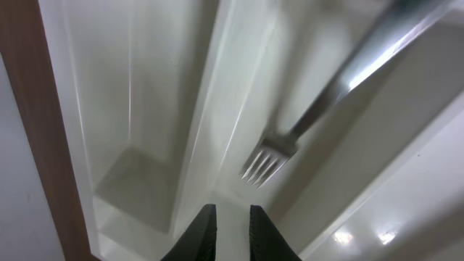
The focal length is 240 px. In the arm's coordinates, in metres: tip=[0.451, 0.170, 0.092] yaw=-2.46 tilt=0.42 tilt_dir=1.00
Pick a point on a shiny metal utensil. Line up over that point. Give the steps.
Shiny metal utensil: pixel (409, 15)
Spot straight below the gripper: (283, 111)
Gap right in the picture ≈ 0.056 m
Gap up in the picture ≈ 0.067 m
Picture right, in the arm's axes = (cos(yaw), sin(yaw)) = (cos(-2.46), sin(-2.46)) = (-0.777, -0.630)
Picture up, in the arm's axes = (-sin(yaw), cos(yaw)) = (0.630, -0.777)
Move = gap right · picture right + gap up · picture up = 0.056 · (-0.777, -0.630) + 0.067 · (0.630, -0.777) = (-0.001, -0.087) m
New position = tip + move = (0.451, 0.170) + (-0.001, -0.087) = (0.450, 0.083) m
Distance to move = √((-0.001)² + (-0.087)²) = 0.087 m
Lined up before moving (within 0.02 m)? 0.087 ≥ 0.02, so no
